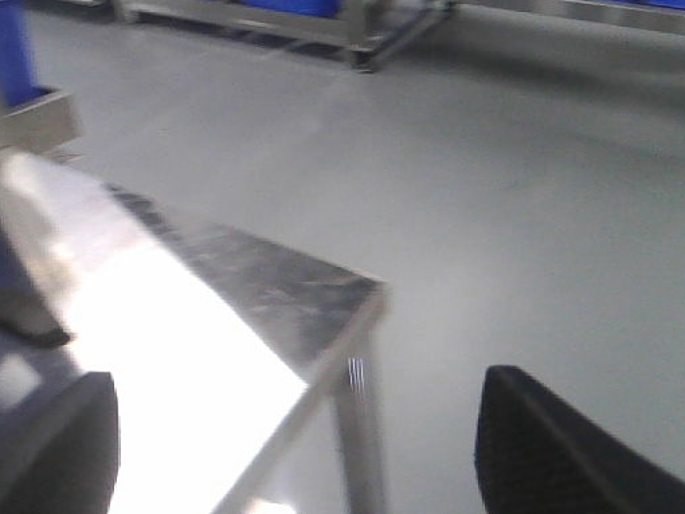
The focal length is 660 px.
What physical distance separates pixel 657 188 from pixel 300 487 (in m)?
1.309

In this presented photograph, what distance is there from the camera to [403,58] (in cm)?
267.0

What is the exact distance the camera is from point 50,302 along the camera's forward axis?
61.3 centimetres

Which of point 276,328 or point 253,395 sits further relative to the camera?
point 276,328

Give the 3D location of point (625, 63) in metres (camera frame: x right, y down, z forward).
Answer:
(1.026, -0.706, 2.492)

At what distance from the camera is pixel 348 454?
0.725 metres

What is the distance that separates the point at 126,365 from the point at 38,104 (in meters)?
0.529

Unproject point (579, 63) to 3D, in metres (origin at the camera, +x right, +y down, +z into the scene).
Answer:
(0.877, -0.719, 2.529)

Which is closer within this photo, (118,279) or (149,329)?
(149,329)

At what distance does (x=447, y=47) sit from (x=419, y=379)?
1.706 metres

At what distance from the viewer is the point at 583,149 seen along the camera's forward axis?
2091 mm

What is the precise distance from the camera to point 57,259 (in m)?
0.664

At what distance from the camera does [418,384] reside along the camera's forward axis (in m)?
1.444

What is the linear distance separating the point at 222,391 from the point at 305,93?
2123mm

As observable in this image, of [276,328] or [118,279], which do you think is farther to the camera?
[118,279]

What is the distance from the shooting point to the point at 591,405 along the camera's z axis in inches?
54.33

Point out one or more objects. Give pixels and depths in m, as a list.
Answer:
- shiny steel table [253, 291]: 0.597 m

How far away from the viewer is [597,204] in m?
1.877
